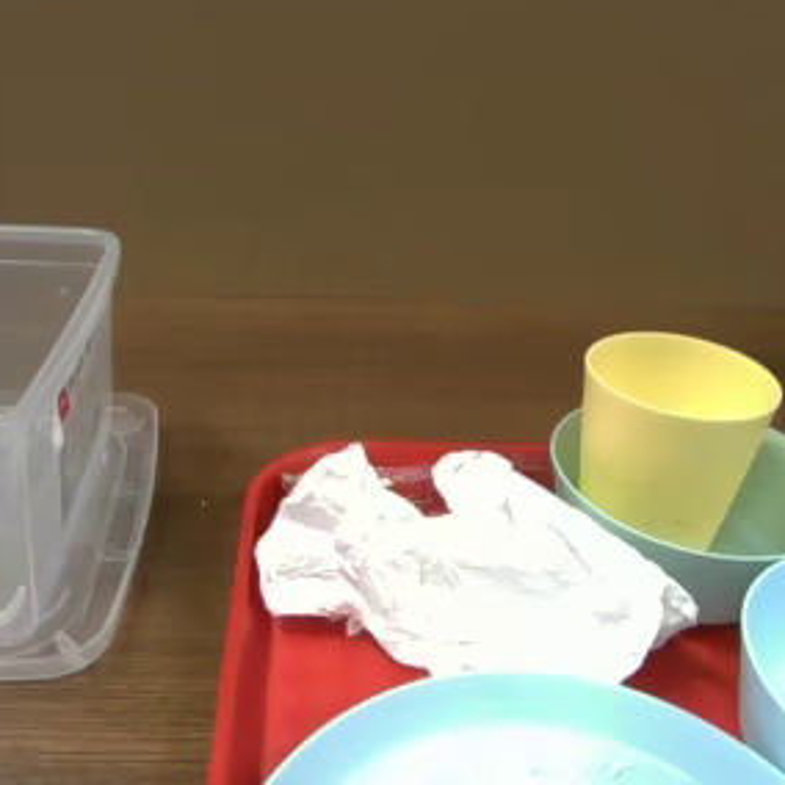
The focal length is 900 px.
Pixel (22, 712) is 0.000 m above the table.
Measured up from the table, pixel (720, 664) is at 0.000 m.
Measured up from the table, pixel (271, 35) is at 0.169 m.
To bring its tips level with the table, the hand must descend 0.176 m.
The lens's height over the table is 0.253 m.
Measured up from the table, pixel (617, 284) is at 0.017 m.
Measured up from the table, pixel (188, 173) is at 0.083 m.
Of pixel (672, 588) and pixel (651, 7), pixel (672, 588) is lower.
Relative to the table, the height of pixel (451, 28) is 0.179 m.
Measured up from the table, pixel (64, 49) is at 0.155 m.
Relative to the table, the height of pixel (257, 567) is 0.018 m.
